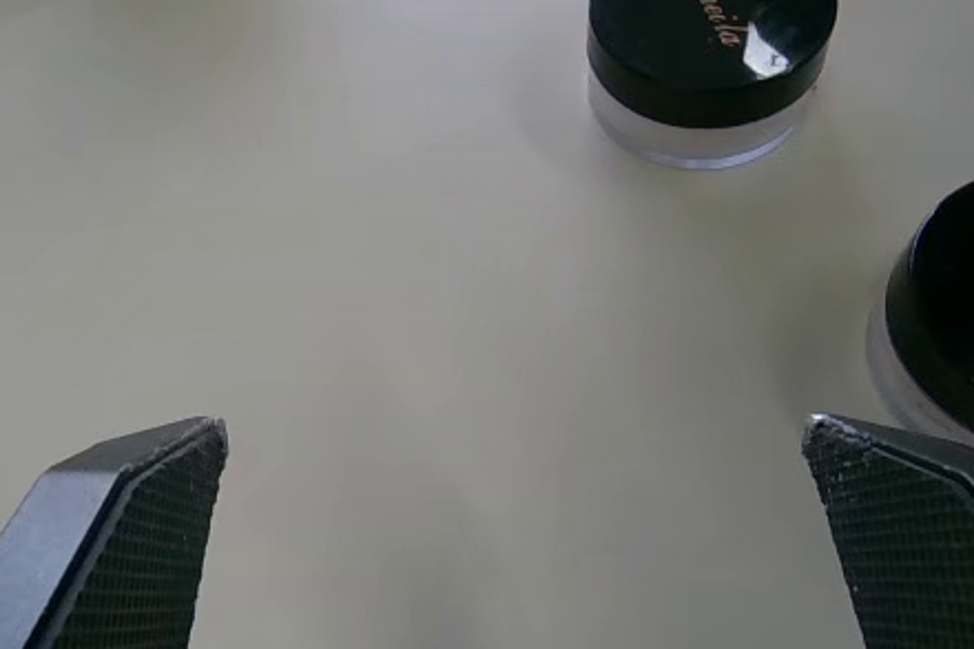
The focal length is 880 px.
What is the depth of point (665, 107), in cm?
18.7
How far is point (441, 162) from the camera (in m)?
0.211
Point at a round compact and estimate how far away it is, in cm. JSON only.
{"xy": [716, 7], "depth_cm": 18.7}
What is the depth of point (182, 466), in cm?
8.7
